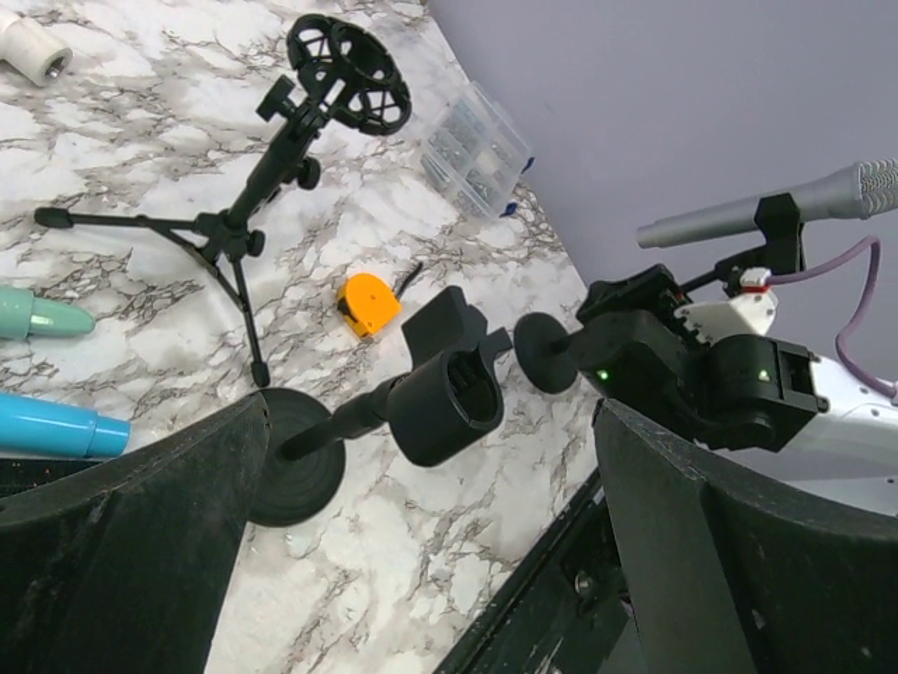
**Question:** Say someone nudges the green microphone at column 25, row 315 straight away from the middle of the picture. Would it slide right or left?
**Answer:** left

**Question:** If air were blown at the white fitting at column 38, row 55 from the outside inward toward the photo's middle, which way would the white fitting at column 38, row 55 be pushed, left or right?
**Answer:** right

**Question:** In the camera's view, would moving the gripper a little to the right bring it sideways nearer to the white fitting at column 38, row 55?
**Answer:** no

